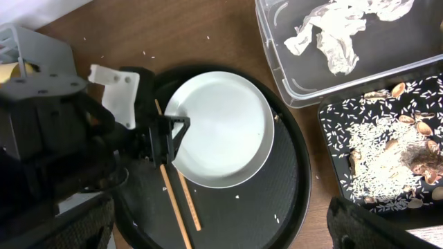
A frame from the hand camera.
[request] Tool tip moves 8.7 cm along its heading. Still short of the round tray at column 277, row 218 afterwards? Return a boolean.
[reply] true
[request] Left or right: where is the round tray at column 277, row 218 relative to the jaws? Reply in plain English.
[reply] Pretty sure it's right.
[request] To aim the TCP right at the round tray at column 277, row 218, is that up or down in the image? Reply in plain English.
[reply] Needs to go down.
